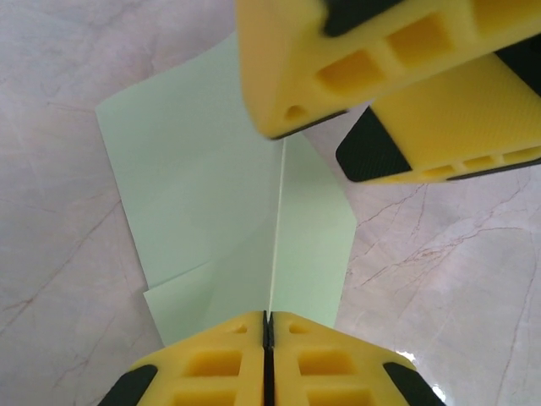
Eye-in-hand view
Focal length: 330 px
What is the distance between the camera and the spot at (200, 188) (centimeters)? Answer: Close to 15 cm.
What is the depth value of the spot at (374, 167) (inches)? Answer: Maybe 4 in.
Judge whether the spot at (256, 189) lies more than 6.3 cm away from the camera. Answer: yes
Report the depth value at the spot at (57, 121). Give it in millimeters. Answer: 150 mm or so.
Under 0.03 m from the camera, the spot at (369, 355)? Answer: no
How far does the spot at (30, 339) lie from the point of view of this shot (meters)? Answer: The camera is 0.11 m from the spot at (30, 339).
